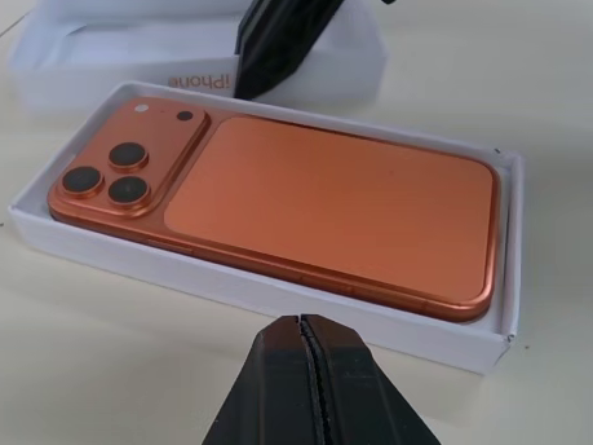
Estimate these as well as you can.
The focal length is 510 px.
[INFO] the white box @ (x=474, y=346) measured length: 17.8 cm
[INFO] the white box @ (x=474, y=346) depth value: 15.4 cm
